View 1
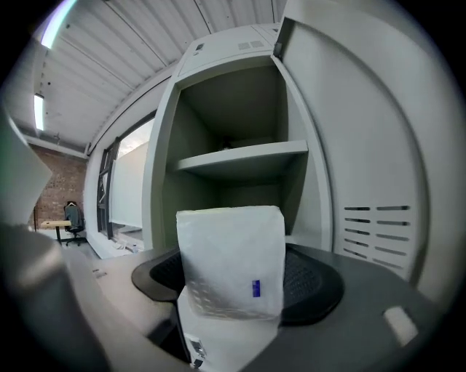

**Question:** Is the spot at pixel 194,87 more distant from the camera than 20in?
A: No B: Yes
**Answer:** A

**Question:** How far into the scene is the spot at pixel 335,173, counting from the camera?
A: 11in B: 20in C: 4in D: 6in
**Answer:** C

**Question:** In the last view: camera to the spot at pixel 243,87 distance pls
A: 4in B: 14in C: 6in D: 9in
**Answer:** D

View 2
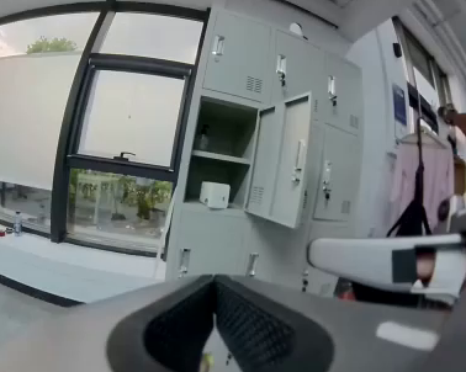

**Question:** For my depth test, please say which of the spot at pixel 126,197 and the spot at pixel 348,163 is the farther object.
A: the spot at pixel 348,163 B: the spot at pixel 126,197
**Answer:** B

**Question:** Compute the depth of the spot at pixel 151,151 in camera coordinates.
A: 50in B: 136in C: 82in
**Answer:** A

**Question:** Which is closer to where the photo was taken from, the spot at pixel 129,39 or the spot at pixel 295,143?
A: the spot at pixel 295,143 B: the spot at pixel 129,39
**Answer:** A

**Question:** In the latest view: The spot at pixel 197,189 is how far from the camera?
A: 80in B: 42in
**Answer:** B

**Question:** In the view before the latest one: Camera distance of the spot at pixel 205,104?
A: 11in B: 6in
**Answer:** A

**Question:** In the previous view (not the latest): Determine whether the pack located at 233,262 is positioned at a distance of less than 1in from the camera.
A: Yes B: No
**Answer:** B

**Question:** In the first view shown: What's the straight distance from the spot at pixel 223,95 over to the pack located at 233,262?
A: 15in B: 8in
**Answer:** A

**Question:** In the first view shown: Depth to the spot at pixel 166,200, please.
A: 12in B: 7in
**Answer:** B

